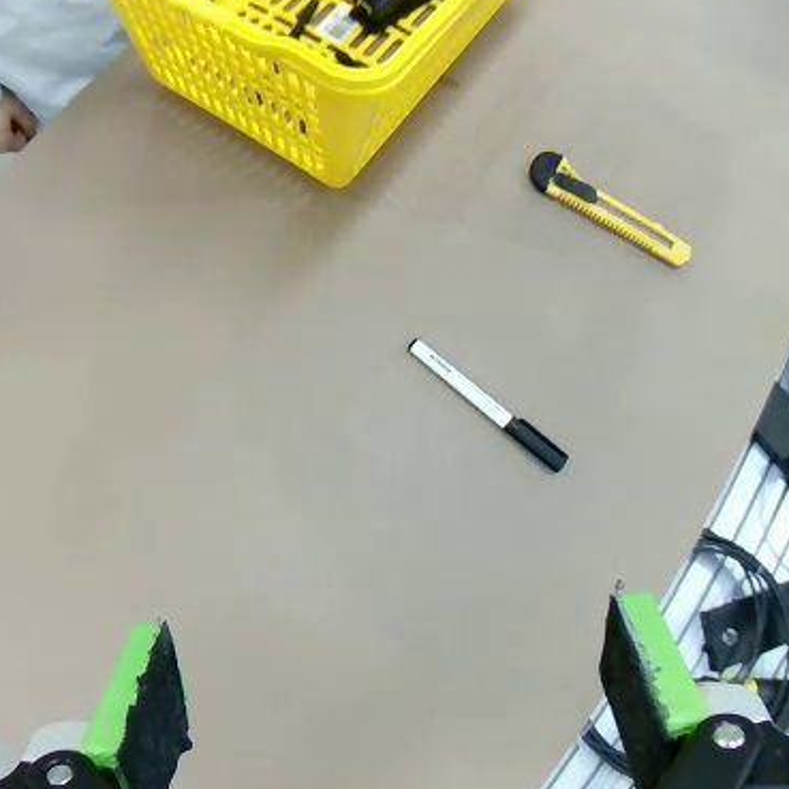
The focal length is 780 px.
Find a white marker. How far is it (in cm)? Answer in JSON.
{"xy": [456, 381], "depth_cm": 53.1}
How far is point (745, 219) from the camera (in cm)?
58.6
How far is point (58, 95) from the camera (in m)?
0.75
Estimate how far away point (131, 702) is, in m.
0.12
